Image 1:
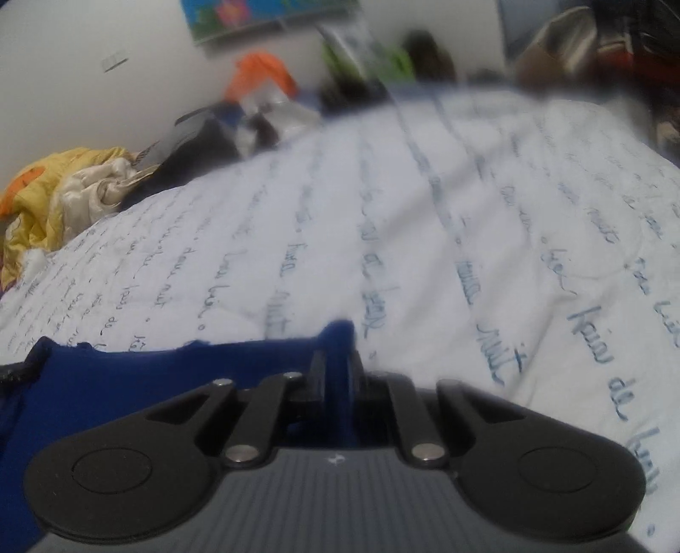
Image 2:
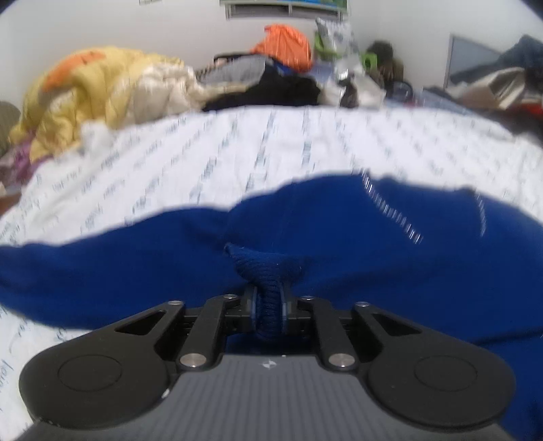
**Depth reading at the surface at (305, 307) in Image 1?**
The distance between the lens and the surface at (305, 307) in Image 1 is 8.3 inches.

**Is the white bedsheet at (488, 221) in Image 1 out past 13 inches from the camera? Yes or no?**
no

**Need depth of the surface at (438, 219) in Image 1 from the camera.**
The surface at (438, 219) in Image 1 appears at a camera distance of 9.6 inches.

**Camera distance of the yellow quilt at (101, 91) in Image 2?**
The yellow quilt at (101, 91) in Image 2 has a depth from the camera of 20.3 inches.

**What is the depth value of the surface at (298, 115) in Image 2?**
The surface at (298, 115) in Image 2 has a depth from the camera of 18.3 inches.

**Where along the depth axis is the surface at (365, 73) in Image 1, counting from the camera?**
Measured from the camera, the surface at (365, 73) in Image 1 is 69.9 inches away.

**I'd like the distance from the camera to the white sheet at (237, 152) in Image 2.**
Along the camera's viewing axis, the white sheet at (237, 152) in Image 2 is 13.8 inches out.

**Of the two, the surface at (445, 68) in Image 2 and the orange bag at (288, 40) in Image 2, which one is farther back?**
For the surface at (445, 68) in Image 2 versus the orange bag at (288, 40) in Image 2, the deeper object is the surface at (445, 68) in Image 2.

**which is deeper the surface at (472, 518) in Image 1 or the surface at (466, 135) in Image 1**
Out of the surface at (472, 518) in Image 1 and the surface at (466, 135) in Image 1, the one further from the camera is the surface at (466, 135) in Image 1.

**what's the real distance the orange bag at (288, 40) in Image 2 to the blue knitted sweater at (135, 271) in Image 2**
From the orange bag at (288, 40) in Image 2 to the blue knitted sweater at (135, 271) in Image 2 it is 54.2 inches.

